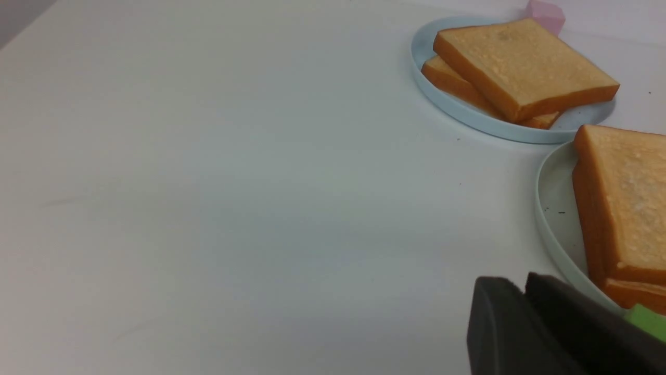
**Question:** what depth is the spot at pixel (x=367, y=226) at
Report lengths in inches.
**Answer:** ~11.4 in.

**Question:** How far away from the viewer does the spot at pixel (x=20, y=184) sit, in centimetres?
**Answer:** ~27.4 cm.

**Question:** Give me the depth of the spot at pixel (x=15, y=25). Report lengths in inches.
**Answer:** ~15.3 in.

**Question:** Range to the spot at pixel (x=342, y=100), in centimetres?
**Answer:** ~38.2 cm.

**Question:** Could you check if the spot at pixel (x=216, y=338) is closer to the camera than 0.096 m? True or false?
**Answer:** False.

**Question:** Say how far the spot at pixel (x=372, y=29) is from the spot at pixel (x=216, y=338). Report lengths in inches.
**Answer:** ~14.1 in.

